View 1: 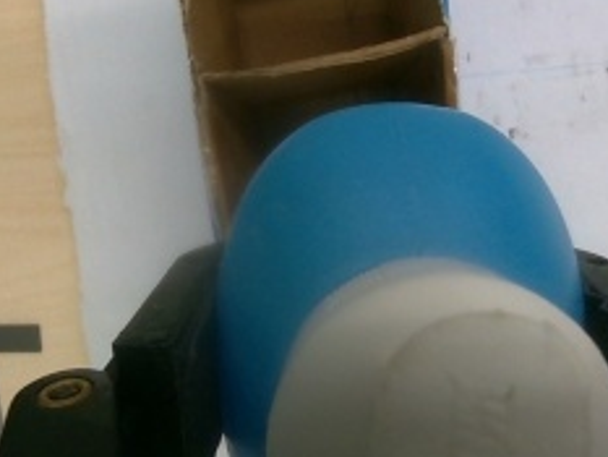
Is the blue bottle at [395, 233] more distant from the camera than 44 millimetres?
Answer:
Yes.
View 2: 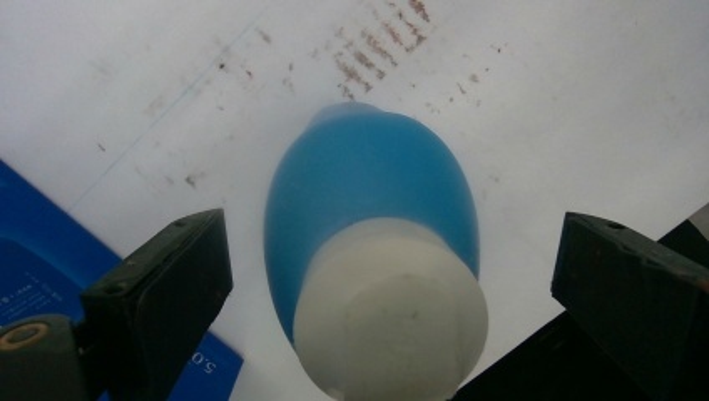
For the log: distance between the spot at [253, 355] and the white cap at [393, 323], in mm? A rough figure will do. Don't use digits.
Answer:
Two hundred fifty-one millimetres.
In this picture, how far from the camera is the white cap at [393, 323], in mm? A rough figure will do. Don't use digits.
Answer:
Fifty millimetres.
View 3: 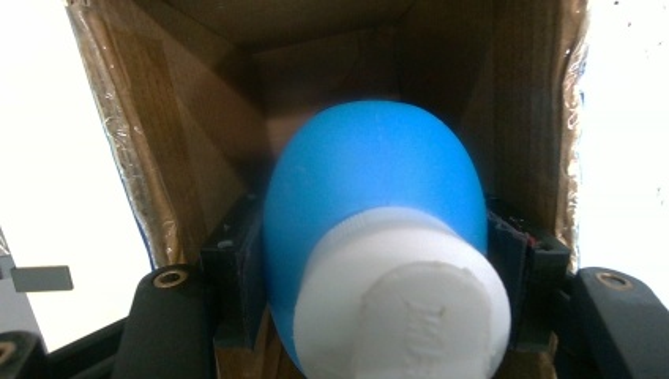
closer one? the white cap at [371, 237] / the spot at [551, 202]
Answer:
The white cap at [371, 237].
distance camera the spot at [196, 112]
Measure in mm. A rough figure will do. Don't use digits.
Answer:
One hundred ten millimetres.
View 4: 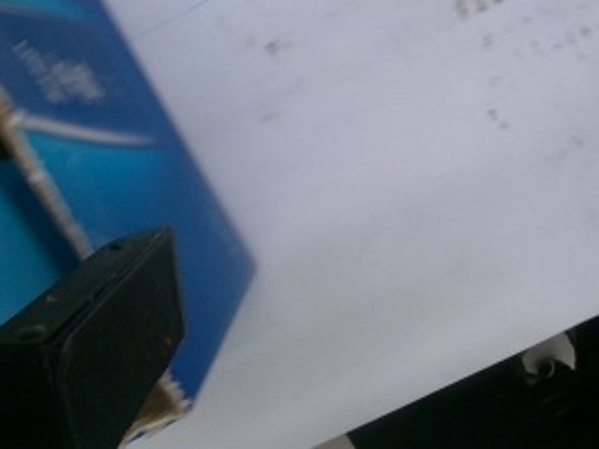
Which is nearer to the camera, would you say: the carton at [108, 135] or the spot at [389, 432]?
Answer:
The carton at [108, 135].
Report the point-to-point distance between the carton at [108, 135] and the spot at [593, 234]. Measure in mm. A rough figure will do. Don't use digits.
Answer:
Two hundred ninety-six millimetres.
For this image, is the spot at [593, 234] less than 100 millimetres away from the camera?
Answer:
No.
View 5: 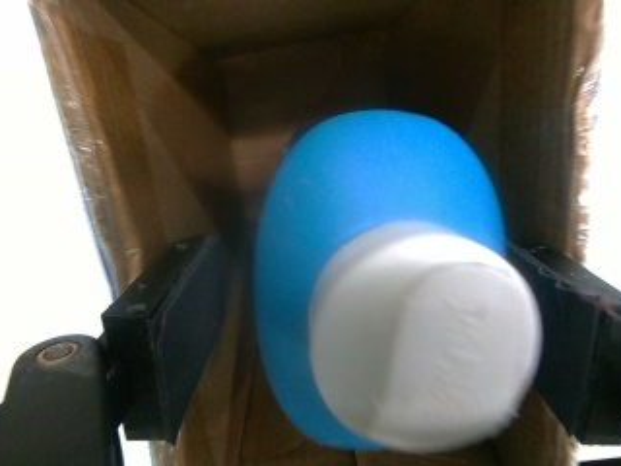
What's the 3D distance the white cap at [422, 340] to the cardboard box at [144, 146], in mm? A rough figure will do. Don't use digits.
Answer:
Eighty-two millimetres.
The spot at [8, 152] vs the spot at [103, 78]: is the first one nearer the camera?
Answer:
No.
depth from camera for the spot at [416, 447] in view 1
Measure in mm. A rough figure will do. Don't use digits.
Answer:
Fifty-two millimetres.
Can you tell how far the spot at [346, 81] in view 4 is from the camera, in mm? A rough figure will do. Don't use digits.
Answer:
Two hundred ninety-five millimetres.
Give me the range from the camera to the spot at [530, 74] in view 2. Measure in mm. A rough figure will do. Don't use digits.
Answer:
Two hundred thirty-one millimetres.
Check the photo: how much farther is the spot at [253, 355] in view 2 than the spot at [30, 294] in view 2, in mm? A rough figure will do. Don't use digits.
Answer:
Eighty-seven millimetres.
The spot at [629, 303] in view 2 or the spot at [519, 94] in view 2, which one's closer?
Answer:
The spot at [629, 303] in view 2.
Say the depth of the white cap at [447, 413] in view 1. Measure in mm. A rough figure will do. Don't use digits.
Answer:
Fifty-two millimetres.
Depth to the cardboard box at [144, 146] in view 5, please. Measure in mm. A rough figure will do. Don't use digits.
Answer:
One hundred five millimetres.
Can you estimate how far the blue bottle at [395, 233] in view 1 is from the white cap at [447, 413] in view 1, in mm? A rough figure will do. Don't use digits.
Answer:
Twenty-seven millimetres.
